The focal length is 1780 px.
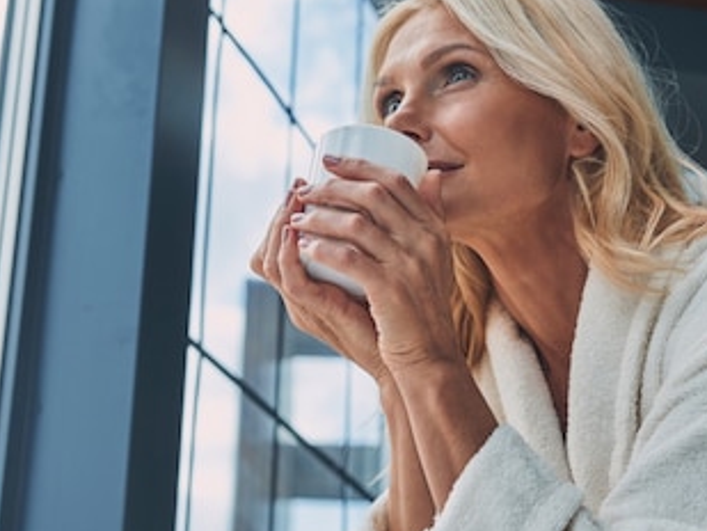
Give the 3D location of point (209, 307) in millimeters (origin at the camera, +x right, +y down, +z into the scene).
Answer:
(-240, 70, 2970)

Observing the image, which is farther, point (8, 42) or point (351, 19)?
point (351, 19)

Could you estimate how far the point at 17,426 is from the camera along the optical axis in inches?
100.0

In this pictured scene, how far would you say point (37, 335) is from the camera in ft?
8.52

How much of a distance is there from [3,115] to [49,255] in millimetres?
218

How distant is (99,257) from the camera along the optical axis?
2.61m

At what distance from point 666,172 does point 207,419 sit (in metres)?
1.43

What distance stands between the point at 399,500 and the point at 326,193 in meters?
0.26

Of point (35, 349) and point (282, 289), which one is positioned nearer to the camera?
point (282, 289)

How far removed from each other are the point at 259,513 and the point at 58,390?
723 mm

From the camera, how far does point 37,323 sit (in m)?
2.60

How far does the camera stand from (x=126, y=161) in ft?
8.73

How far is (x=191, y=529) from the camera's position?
2.81 meters

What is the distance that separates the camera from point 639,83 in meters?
1.58

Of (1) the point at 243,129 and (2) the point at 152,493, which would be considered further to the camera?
(1) the point at 243,129

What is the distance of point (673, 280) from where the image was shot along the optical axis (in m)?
1.42

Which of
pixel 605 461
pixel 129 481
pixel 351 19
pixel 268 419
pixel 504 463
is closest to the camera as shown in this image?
pixel 504 463

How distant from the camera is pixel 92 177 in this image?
2.68 meters

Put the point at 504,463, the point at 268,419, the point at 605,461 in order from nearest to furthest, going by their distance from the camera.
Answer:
1. the point at 504,463
2. the point at 605,461
3. the point at 268,419

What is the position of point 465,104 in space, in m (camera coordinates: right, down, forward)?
(0.10, -0.14, 1.52)

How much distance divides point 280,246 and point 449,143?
22cm

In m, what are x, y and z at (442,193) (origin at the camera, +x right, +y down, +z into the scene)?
(0.07, -0.06, 1.49)

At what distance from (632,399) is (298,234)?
0.97ft
